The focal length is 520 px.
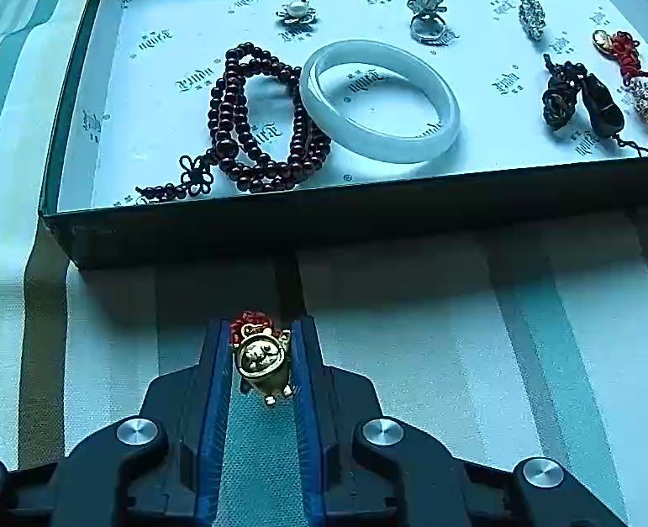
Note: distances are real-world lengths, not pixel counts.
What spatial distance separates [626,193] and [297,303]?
0.465 ft

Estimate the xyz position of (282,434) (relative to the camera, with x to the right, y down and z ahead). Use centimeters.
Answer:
(-1.2, 5.2, 15.2)

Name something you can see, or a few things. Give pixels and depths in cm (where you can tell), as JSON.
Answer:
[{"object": "white bangle", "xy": [380, 101]}, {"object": "black pendant", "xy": [607, 117], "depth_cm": 20.9}, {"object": "red cord", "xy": [250, 324]}, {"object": "shallow green box", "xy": [396, 214], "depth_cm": 17.0}]

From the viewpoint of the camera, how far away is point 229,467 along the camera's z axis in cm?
14.6

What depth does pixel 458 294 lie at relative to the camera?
0.18m

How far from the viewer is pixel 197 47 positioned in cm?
23.6

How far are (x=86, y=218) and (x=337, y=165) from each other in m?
0.10

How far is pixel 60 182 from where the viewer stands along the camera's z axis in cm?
15.9

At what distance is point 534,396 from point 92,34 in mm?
235

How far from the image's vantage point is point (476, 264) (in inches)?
7.23

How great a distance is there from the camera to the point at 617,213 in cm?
19.8

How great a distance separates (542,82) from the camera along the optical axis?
236mm

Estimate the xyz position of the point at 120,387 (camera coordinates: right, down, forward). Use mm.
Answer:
(-64, 41, 155)

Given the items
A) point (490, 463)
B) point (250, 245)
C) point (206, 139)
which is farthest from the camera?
point (206, 139)

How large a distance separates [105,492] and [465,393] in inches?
4.91

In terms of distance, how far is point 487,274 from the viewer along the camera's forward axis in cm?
18.2

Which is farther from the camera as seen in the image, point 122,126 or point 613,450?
point 122,126

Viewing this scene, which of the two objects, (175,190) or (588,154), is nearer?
(175,190)
